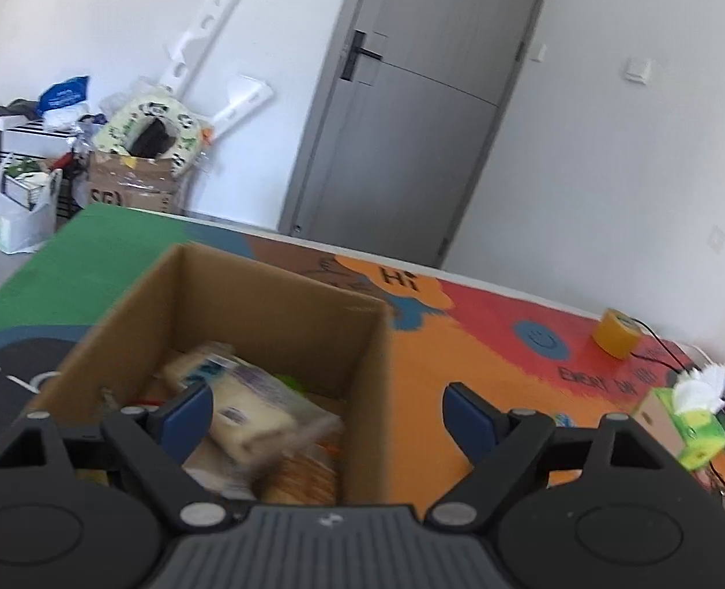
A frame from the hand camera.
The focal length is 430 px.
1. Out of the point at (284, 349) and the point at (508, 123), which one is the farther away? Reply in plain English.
Looks like the point at (508, 123).
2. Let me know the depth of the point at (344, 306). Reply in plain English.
Close to 29 centimeters.
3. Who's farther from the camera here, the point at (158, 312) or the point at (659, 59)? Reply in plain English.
The point at (659, 59), it's more distant.
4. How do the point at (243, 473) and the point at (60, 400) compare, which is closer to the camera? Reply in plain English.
The point at (60, 400), I think.
